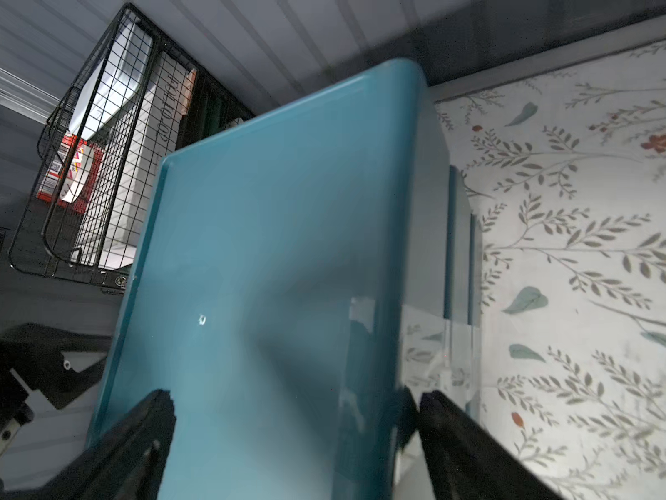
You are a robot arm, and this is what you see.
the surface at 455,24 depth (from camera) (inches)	11.3
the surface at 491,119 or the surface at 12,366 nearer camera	surface at 12,366
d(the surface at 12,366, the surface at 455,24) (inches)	18.0
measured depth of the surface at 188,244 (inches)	6.0
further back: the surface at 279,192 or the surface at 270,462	surface at 279,192
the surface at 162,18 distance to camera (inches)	12.7
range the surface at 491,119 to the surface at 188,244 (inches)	12.4
